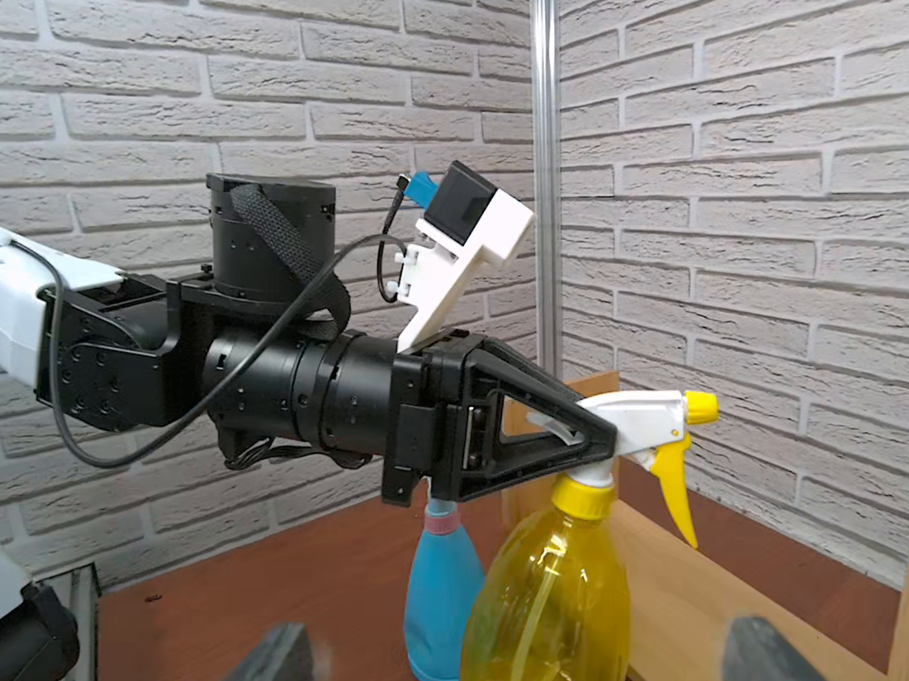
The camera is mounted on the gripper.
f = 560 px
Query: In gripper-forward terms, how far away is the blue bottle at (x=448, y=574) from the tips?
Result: 0.287 metres
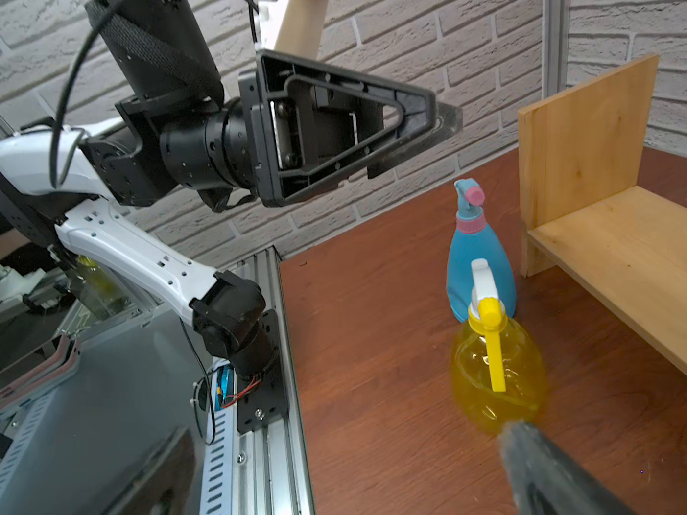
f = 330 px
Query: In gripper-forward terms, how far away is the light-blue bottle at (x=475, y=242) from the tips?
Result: 0.281 metres
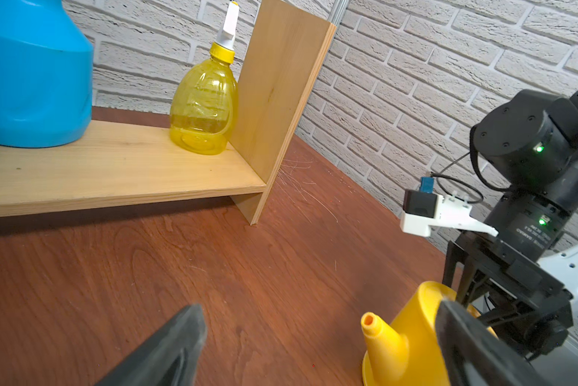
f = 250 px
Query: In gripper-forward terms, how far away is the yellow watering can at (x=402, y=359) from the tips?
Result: 0.070 metres
